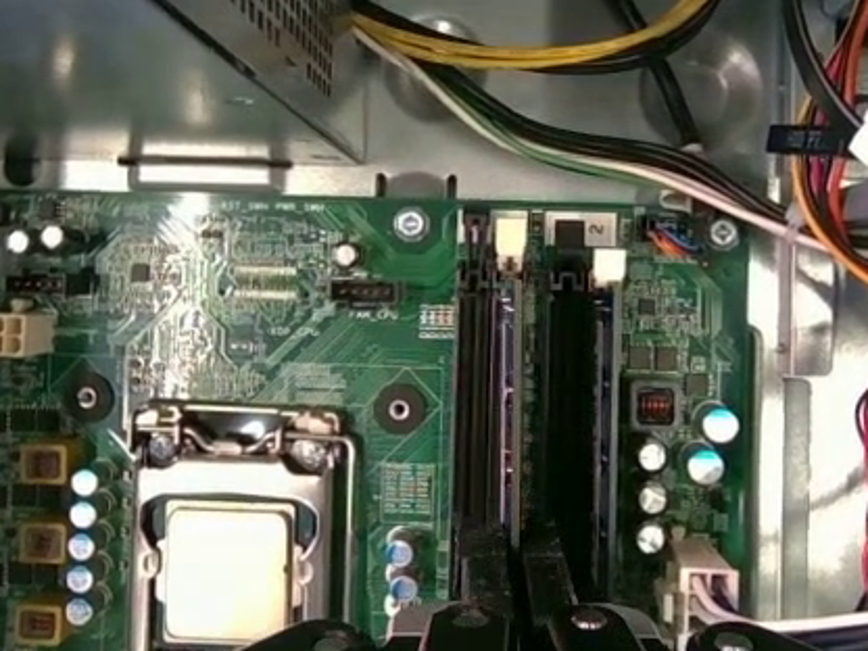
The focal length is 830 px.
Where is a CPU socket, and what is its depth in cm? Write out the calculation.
Position in the image: (243, 553)
Endpoints: (132, 545), (354, 548)
Apparent size = √((354 − 132)² + (548 − 545)²) = 222 px
Actual size ≈ 5.1 cm
Depth = focal length × actual size ÷ apparent size = 830 × 5.1 ÷ 222 = 19.1 cm
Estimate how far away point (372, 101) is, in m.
0.208
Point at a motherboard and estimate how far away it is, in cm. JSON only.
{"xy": [122, 437], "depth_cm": 19.5}
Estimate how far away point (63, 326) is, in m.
0.198
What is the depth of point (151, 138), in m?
0.173
